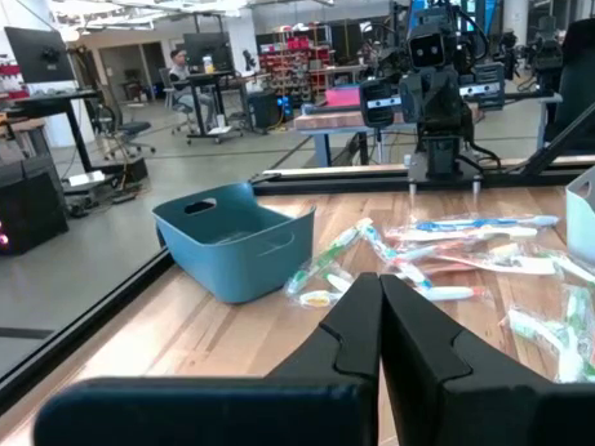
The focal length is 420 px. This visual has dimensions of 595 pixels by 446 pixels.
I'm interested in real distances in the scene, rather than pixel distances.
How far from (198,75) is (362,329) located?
19.123 ft

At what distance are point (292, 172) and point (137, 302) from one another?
1.574 feet

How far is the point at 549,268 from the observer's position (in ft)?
1.386

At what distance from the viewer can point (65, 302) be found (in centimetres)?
249.6

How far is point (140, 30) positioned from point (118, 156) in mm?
1597

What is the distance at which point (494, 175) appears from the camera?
68.7 centimetres

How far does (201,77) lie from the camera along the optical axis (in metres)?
5.415

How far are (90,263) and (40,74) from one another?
6.127 feet

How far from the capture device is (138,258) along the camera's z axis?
2.933 m

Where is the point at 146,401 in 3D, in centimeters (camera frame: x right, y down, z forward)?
(-1.2, 1.5, 3.6)

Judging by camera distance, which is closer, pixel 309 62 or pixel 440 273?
pixel 440 273

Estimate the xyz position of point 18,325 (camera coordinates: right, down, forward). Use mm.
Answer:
(-1454, 540, 2337)

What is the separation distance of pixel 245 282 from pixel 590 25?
96.86 inches

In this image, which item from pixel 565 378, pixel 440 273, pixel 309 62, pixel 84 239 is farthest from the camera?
pixel 309 62

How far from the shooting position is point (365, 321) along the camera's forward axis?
0.247 feet

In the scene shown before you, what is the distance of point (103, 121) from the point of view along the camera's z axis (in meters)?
5.450

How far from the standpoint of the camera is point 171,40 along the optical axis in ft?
17.782

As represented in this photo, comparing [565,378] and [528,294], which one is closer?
[565,378]

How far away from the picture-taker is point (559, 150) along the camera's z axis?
2.101 feet

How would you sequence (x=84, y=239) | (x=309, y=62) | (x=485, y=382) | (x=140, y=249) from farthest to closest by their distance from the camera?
(x=309, y=62) → (x=84, y=239) → (x=140, y=249) → (x=485, y=382)

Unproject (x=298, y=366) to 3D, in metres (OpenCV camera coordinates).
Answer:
(0.000, 0.021, 0.061)

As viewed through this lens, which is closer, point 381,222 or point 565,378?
point 565,378

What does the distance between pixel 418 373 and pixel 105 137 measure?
19.430 feet
